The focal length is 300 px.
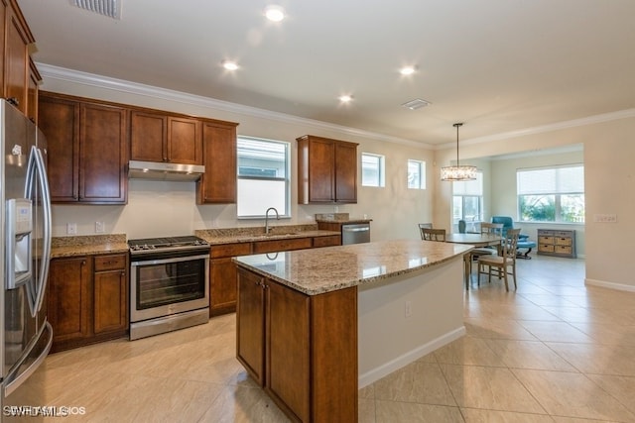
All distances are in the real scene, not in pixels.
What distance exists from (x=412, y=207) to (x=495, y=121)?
2376 mm

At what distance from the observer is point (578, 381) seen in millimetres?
2283

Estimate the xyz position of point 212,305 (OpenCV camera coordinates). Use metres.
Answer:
(-1.23, 1.11, 3.57)

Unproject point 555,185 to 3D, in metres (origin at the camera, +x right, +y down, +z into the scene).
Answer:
(6.34, -0.69, 8.12)

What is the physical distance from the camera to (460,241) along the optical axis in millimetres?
4785

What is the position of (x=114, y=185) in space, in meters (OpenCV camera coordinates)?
(-2.18, -0.28, 3.26)

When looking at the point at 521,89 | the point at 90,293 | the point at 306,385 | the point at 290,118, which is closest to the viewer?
the point at 306,385

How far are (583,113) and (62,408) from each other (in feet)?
23.2

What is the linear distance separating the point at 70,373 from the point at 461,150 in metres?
7.22

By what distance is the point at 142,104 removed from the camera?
3670 mm

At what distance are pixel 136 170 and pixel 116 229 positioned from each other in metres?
0.78

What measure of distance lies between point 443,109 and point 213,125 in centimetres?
330

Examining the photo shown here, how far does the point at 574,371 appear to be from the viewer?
2.42 meters

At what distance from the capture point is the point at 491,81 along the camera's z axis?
3.54 metres

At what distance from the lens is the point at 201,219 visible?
408cm

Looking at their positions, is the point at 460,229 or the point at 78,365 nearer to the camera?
the point at 78,365

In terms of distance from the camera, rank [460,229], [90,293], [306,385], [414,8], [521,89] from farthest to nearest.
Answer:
[460,229] → [521,89] → [90,293] → [414,8] → [306,385]

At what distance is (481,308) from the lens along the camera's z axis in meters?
3.87

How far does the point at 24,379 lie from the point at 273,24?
2.76 m

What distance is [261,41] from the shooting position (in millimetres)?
2697

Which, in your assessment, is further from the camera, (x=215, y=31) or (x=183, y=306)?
(x=183, y=306)

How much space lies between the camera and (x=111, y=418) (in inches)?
76.7
